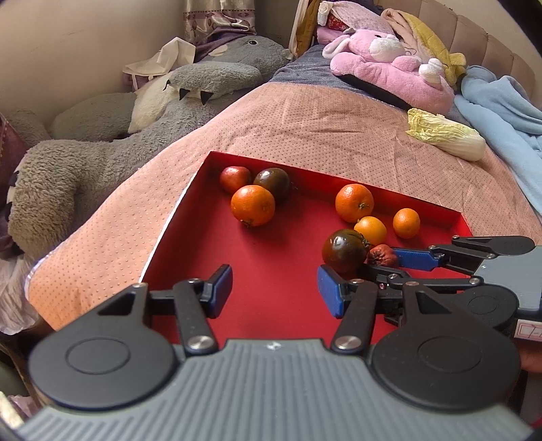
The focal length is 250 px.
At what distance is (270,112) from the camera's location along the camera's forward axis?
1.326 ft

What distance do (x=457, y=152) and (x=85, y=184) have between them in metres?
0.883

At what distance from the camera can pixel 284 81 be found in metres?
0.600

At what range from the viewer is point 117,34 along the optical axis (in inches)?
29.96

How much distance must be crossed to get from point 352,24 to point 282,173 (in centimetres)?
115.5

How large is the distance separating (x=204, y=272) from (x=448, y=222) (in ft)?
1.008

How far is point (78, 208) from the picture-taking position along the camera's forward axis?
47.2cm

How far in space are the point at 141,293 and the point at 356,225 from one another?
0.204m

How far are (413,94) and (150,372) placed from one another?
0.669m

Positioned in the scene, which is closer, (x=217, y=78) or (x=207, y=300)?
(x=207, y=300)

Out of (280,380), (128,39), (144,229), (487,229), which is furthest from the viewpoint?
(128,39)

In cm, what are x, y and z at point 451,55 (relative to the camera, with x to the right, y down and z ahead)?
(86.5, -75.2, 83.3)

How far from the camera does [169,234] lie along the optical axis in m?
0.180

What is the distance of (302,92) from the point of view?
0.485 m

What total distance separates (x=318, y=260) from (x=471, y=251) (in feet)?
0.447

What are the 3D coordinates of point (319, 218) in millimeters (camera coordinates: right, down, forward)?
(46, 10, 257)

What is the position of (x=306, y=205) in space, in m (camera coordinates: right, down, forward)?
(0.033, -0.004, 0.266)

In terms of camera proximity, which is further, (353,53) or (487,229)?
(353,53)

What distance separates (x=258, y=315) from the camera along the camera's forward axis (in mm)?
175

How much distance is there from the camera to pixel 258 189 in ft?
0.715

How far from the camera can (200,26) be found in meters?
1.132

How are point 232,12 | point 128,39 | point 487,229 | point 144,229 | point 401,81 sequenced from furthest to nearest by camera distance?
point 232,12 → point 128,39 → point 401,81 → point 487,229 → point 144,229

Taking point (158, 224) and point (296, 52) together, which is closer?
point (158, 224)
